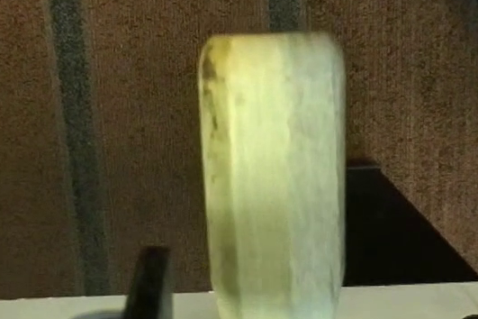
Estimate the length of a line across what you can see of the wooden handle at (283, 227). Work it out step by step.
True span: about 3.5 cm
Edges: (206, 227), (345, 227)
Span in pixels = 345 - 206 = 139 px
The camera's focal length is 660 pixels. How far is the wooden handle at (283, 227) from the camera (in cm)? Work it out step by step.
Depth = focal length * true span / span in pixels = 660 * 3.5 / 139 = 16.6 cm
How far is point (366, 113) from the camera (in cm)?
99.8
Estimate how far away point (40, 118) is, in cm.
101.6
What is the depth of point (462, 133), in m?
1.002
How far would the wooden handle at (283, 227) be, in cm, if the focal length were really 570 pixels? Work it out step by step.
Depth = focal length * true span / span in pixels = 570 * 3.5 / 139 = 14.4 cm
